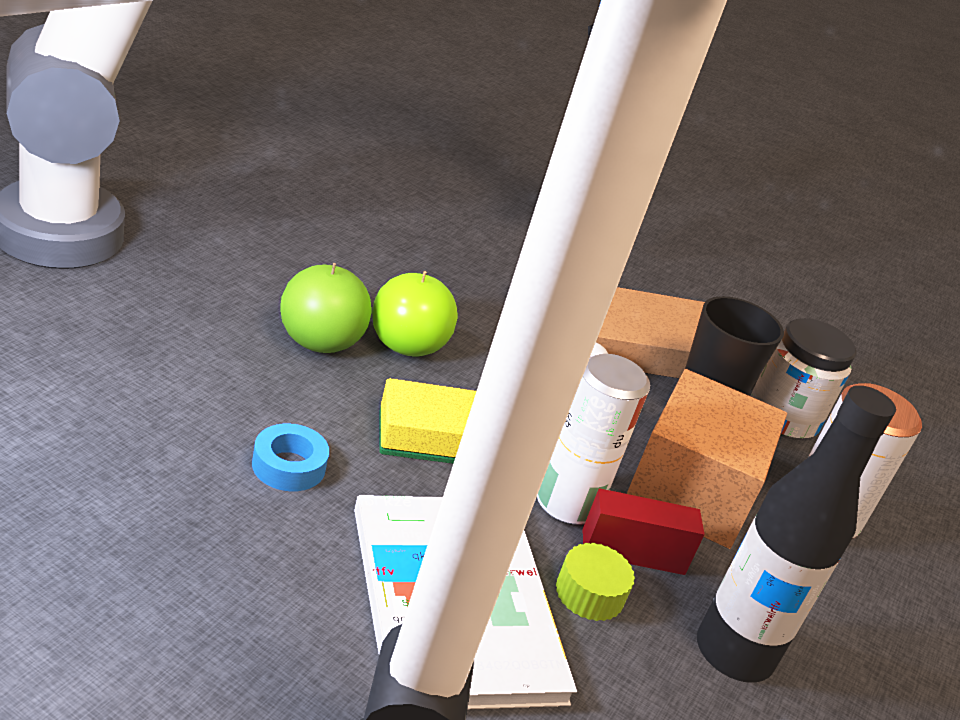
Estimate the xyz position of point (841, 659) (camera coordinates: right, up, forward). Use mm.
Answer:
(267, -221, 825)

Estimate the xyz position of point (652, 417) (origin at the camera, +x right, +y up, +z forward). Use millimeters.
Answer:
(157, -52, 1020)

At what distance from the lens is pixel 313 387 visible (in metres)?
0.941

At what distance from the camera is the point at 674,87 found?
0.384m

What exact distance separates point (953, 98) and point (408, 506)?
5.491 feet

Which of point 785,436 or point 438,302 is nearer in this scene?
point 438,302

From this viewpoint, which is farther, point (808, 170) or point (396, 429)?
point (808, 170)

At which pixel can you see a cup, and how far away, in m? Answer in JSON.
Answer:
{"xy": [729, 351], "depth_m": 0.953}

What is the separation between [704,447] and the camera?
0.872 metres

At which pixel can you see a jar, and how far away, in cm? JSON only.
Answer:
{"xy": [806, 375], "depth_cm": 100.0}

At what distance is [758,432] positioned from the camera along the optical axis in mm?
906

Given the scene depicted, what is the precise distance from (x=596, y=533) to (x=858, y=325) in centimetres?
56.6

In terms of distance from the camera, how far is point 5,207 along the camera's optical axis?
38.91 inches

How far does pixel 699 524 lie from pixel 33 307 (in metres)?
0.574

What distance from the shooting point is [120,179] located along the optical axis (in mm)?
1143

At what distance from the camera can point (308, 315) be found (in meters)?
0.938

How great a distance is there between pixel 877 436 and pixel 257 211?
27.49 inches

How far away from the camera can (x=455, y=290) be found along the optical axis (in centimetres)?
111.9

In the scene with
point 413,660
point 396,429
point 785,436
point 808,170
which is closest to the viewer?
point 413,660
